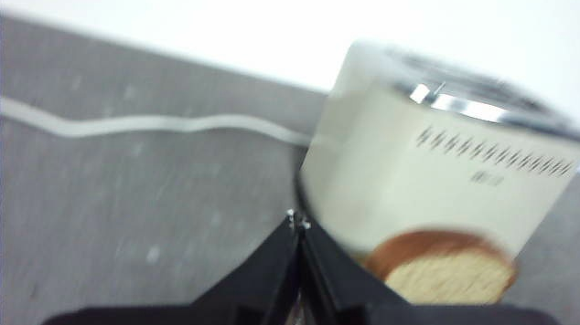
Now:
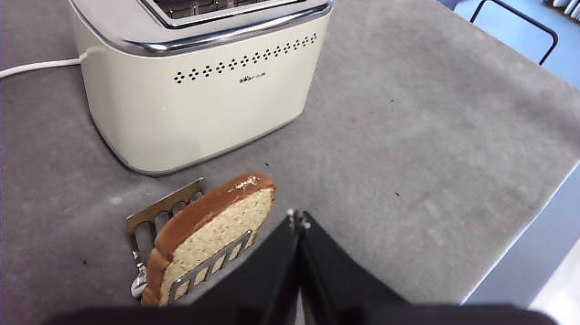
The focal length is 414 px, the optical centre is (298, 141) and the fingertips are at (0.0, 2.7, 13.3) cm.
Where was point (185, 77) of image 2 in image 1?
[426, 141]
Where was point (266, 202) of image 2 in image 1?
[497, 291]
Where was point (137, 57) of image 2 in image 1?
[394, 103]
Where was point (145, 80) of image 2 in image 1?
[388, 128]
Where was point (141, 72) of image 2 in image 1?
[389, 118]
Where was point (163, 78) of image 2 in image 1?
[407, 131]
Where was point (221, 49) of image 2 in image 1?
[475, 128]
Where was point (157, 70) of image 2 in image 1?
[405, 122]
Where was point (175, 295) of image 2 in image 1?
out of view
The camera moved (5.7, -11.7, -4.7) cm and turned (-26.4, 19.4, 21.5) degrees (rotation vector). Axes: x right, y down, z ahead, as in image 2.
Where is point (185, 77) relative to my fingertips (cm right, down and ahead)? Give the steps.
Same point in image 1: (426, 141)
Lens distortion: small
With the camera's turn undone = (426, 141) rotated by (26.4, -19.4, -21.5) degrees = (241, -83)
Shift in y = -83 - 77 = -160 px
Pixels from centre = -83 - 141 = -224 px
Depth = (focal length × move down - pixels from centre × move ahead) / shift = (414 × (-11.7) - (-224) × (-4.7)) / (-160) = (-4843.8 - 1052.8) / (-160) = -5896.6 / (-160) = 36.9 cm
Right of the camera = (x - centre x) × depth / focal length = (185 - 298) × 36.9 / 414 = -10.1 cm
Down from the camera = (y - centre y) × depth / focal length = (77 - 141) × 36.9 / 414 = -5.7 cm
Offset = (right, down, depth) - fingertips = (-10.1, -5.7, 36.9) - (0.0, 2.7, 13.3) = (-10.1, -8.4, 23.6) cm
Is that point where the fingertips would close? no
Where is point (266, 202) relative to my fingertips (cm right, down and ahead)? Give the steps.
Same point in image 1: (497, 291)
Lens distortion: small
With the camera's turn undone = (497, 291) rotated by (26.4, -19.4, -21.5) degrees = (343, 43)
Shift in y = 43 - 202 = -159 px
Pixels from centre = 43 - 141 = -98 px
Depth = (focal length × move down - pixels from centre × move ahead) / shift = (414 × (-11.7) - (-98) × (-4.7)) / (-159) = (-4843.8 - 460.6) / (-159) = -5304.4 / (-159) = 33.4 cm
Right of the camera = (x - centre x) × depth / focal length = (266 - 298) × 33.4 / 414 = -2.6 cm
Down from the camera = (y - centre y) × depth / focal length = (202 - 141) × 33.4 / 414 = 4.9 cm
Offset = (right, down, depth) - fingertips = (-2.6, 4.9, 33.4) - (0.0, 2.7, 13.3) = (-2.6, 2.2, 20.1) cm
Is that point where the fingertips would close? no
